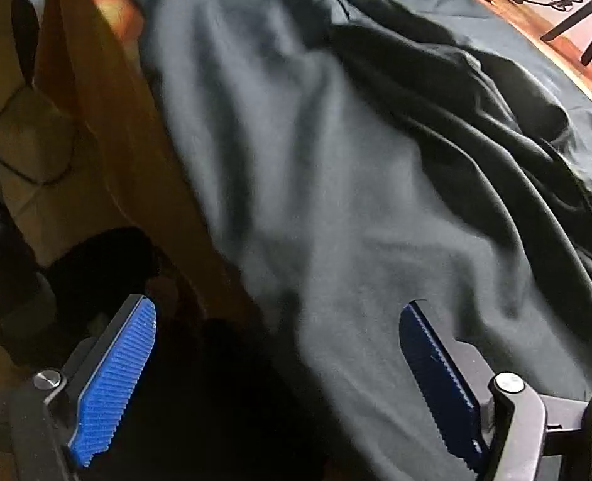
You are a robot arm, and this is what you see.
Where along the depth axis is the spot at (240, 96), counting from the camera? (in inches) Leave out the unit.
7.7
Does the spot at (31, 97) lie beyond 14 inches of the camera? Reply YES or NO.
YES
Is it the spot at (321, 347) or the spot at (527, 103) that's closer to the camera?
spot at (321, 347)
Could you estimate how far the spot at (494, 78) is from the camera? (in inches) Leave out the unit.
8.9
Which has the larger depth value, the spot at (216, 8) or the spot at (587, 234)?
spot at (216, 8)
